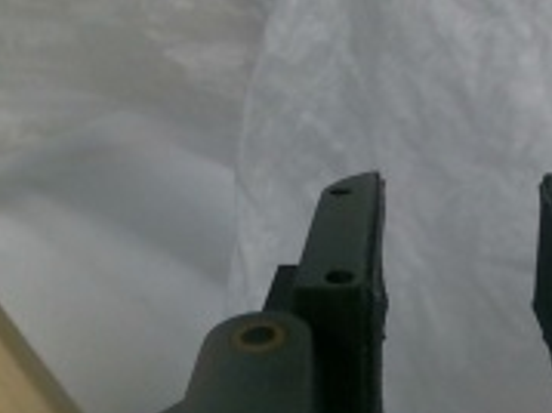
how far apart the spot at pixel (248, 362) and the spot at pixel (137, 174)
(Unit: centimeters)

25.1 centimeters

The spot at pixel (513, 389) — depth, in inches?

7.4 inches

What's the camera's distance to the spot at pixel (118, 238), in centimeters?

27.7 centimeters

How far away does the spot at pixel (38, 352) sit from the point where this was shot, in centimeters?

24.1 centimeters

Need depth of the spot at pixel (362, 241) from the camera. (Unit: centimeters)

8.2 centimeters

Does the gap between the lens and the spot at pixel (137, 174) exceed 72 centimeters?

No

